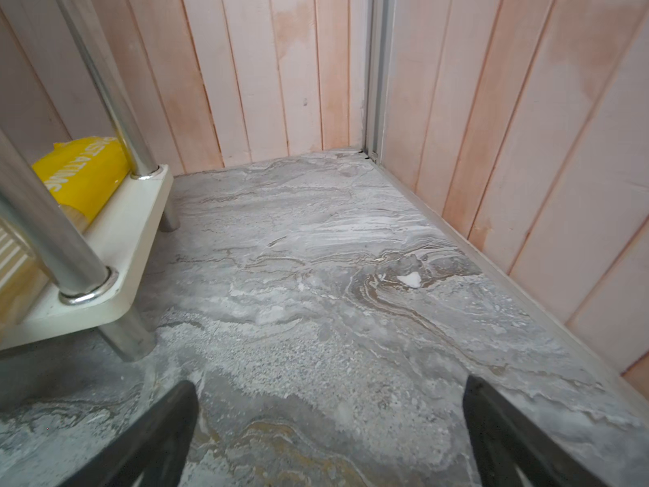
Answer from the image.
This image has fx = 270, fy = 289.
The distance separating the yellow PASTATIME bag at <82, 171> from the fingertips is 28.9 centimeters.
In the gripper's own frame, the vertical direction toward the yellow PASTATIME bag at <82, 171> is up.
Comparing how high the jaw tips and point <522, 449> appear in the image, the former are higher.
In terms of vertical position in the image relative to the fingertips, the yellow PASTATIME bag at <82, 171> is further up.
